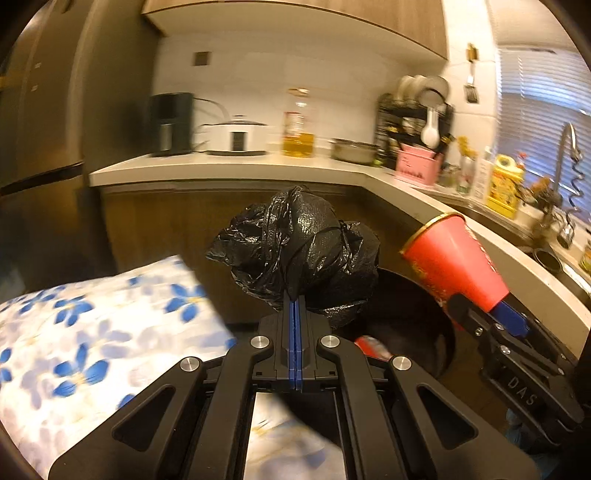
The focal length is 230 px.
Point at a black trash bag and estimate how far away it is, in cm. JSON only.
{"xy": [292, 244], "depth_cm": 12.1}
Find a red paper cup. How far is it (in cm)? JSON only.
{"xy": [444, 252], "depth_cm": 13.9}
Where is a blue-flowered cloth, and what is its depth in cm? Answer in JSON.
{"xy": [111, 339], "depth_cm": 22.1}
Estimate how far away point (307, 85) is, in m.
1.033
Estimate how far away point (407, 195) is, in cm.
49.7
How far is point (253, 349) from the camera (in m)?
0.075
